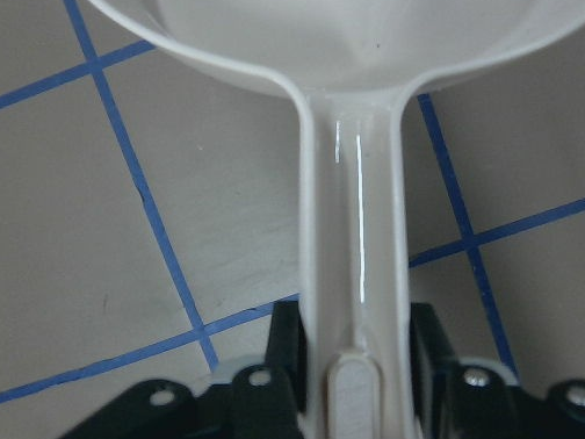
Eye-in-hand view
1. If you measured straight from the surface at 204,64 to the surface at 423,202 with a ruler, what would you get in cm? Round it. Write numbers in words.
Thirty centimetres
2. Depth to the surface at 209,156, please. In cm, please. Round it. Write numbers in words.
Forty-three centimetres
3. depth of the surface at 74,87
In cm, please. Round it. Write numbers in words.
Forty-three centimetres
